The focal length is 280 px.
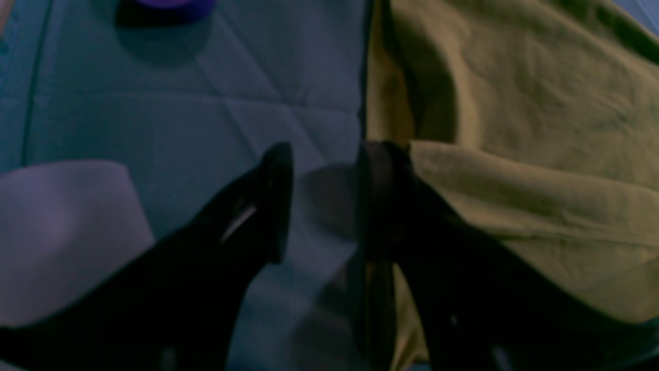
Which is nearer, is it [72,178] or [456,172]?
[72,178]

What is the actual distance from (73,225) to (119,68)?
10.6 cm

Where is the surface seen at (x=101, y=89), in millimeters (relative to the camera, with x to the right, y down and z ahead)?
(-133, -56, 157)

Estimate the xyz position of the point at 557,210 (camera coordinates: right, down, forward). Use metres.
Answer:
(0.142, 0.014, 0.176)

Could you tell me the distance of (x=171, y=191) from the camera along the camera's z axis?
15.8 centimetres

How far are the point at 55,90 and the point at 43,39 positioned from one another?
3.1 centimetres

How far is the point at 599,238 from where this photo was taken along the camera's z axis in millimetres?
180

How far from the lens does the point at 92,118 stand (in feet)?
0.51

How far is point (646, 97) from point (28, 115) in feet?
1.31

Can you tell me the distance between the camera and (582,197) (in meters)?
0.18

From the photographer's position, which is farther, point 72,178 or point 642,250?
point 642,250

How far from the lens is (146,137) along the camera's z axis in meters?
0.16

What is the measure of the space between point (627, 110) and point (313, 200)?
233mm

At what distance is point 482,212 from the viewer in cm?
17.1

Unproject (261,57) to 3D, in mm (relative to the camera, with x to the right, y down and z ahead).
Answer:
(-45, -80, 171)

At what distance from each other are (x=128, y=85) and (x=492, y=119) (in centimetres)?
22.5

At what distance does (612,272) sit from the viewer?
0.18 metres

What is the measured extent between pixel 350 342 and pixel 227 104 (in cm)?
16.0

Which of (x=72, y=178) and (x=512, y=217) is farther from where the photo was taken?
(x=512, y=217)

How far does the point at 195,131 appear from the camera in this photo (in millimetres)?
162

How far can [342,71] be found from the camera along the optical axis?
0.584 ft
